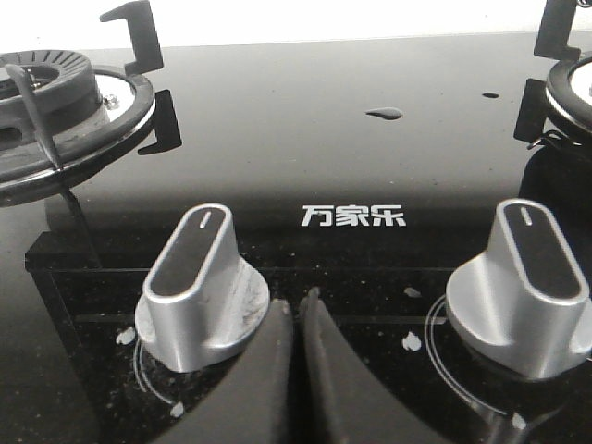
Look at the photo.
From where the camera sits, does the spot at pixel (347,228) lie nearer than the spot at pixel (57,35)? Answer: yes
distance the spot at pixel (567,415) and the spot at pixel (84,129)
In centimetres, please. Digits only. Answer: 29.0
Taking 20 cm as the threshold, is the spot at pixel (567,415) beyond it from the camera? Answer: no
Which of the spot at pixel (84,129) or the spot at pixel (34,349) is the shorter distance from the camera? Answer: spot at pixel (34,349)
I'm trying to figure out if the spot at pixel (415,259) or the spot at pixel (538,334) is closer to the camera. Which? Answer: spot at pixel (538,334)
